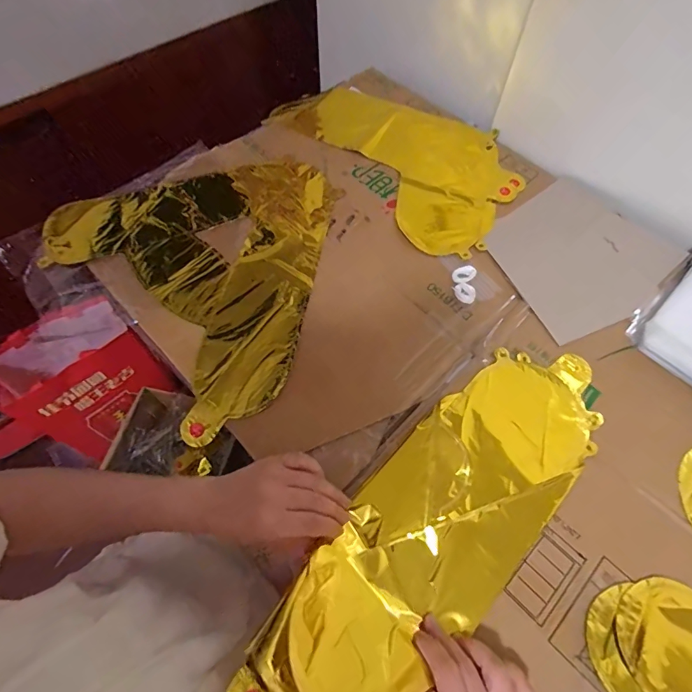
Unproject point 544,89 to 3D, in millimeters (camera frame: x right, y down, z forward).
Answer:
(276, -356, 587)

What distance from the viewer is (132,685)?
23.2cm

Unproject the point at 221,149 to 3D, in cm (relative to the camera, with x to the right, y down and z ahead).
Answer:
(-18.5, -29.1, 62.6)

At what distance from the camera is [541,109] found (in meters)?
0.60

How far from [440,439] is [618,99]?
492 mm

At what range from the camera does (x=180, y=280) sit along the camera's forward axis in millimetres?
517

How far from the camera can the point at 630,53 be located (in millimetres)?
500

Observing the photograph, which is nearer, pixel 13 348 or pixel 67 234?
pixel 67 234

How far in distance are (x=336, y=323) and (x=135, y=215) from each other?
0.31m

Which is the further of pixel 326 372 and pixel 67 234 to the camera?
pixel 67 234

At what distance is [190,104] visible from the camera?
915 mm

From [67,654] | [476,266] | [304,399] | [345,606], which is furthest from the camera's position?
[476,266]

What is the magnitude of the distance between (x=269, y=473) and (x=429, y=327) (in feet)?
0.79

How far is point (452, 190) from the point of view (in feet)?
1.97

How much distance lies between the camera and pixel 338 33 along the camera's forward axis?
957 mm

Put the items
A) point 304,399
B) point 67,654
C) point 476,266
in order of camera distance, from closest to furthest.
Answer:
point 67,654
point 304,399
point 476,266

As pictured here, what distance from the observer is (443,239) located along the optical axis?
548mm

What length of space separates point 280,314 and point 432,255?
209 millimetres

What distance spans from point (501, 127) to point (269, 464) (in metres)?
0.61

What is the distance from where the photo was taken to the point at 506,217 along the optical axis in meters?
0.59

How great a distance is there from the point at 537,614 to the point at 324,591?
0.604 ft

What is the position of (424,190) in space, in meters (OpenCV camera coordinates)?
(0.110, -0.219, 0.596)
